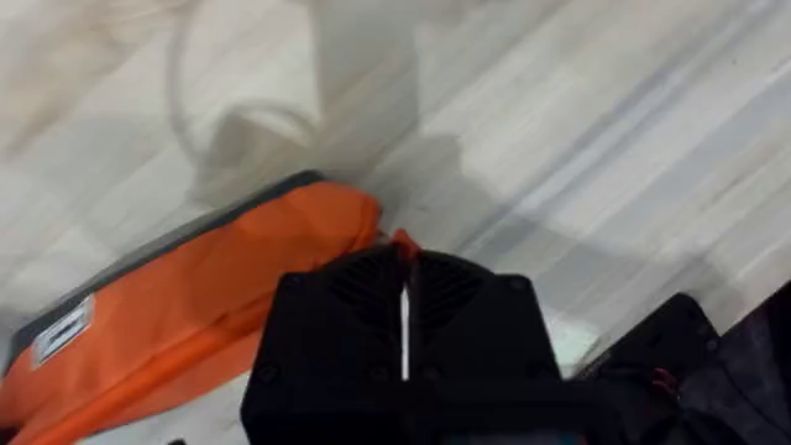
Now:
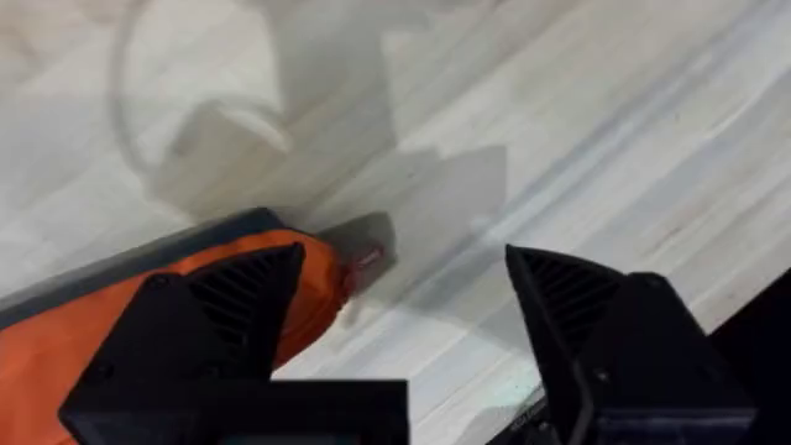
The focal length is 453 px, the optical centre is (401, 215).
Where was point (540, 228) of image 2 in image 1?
[590, 183]
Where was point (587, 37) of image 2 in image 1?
out of view
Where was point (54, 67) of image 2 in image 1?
[133, 57]
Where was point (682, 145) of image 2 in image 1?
[741, 91]
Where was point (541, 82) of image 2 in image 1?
[585, 35]
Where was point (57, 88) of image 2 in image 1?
[136, 75]
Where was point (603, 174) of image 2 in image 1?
[654, 127]
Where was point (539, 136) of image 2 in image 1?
[584, 91]
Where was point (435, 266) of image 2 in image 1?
[484, 226]
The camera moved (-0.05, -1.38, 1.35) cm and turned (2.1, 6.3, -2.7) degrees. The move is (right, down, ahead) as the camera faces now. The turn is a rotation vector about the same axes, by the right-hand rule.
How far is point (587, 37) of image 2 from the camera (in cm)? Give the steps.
Match in image 1: out of view, so can't triangulate
Depth ≈ 29.9 cm
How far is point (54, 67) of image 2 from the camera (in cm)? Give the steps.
Match in image 1: (133, 57)
Lens distortion: small
With the camera's turn undone = (133, 57) rotated by (-2.1, -6.3, 2.7) degrees = (73, 50)
Disparity in x = 73 - 54 = 19 px
Pixels from centre = 73 - 401 = -328 px
Depth = (focal length · move right - pixels from centre · move ahead) / disparity = (453 · (-0.05) - (-328) · 1.35) / 19 = (-22.65 - (-442.8)) / 19 = 420.15 / 19 = 22.1 cm
